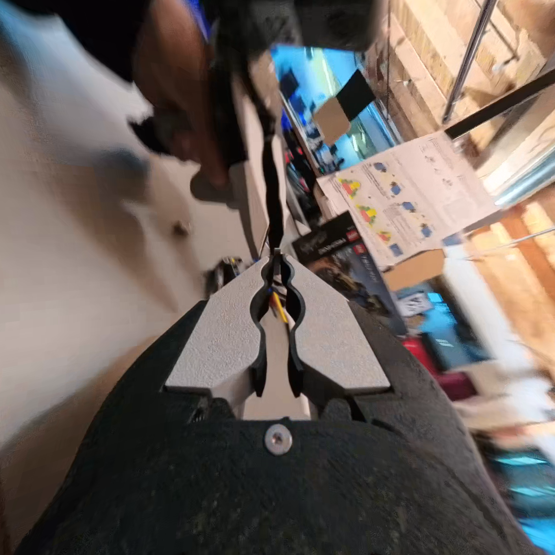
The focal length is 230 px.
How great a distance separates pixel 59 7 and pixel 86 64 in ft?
0.246

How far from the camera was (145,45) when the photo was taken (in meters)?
0.152

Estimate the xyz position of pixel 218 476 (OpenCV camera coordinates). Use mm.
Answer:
(-11, 38, 44)

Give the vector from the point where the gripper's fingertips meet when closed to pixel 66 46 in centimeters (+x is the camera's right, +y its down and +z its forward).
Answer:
(-17.5, -17.7, 4.0)

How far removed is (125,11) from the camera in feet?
0.468

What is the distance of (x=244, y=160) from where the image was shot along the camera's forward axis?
149 mm

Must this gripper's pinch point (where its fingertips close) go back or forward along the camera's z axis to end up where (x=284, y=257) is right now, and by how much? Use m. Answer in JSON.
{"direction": "back", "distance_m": 0.027}

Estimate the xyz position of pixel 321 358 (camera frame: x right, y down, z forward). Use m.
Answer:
(0.014, 0.025, 0.072)

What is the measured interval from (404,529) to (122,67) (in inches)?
10.41

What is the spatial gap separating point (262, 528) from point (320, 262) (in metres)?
0.461

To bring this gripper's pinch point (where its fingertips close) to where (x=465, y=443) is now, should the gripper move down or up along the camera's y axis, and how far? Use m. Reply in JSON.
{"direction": "down", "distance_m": 0.052}

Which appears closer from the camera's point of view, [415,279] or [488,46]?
[415,279]

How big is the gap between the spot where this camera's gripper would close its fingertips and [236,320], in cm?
7.6

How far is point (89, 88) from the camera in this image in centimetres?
19.5

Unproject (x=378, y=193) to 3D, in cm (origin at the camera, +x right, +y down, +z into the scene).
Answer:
(26.2, -21.7, 60.3)

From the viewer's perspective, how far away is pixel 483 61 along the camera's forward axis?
11.448 feet

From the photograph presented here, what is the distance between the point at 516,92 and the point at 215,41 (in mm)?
1141

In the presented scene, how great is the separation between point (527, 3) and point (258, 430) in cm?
460.0

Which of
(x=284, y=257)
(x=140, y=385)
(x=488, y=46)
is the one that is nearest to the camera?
(x=140, y=385)

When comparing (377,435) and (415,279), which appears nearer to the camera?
(377,435)

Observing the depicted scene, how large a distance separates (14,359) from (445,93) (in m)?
6.776

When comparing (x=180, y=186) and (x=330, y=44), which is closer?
(x=330, y=44)

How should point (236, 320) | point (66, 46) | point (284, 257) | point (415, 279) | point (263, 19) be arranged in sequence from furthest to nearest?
point (415, 279)
point (66, 46)
point (263, 19)
point (284, 257)
point (236, 320)

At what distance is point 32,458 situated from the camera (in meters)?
0.090

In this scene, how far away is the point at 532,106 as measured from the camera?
7.669ft

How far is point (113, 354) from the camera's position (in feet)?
0.424

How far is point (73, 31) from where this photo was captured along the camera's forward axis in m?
0.154
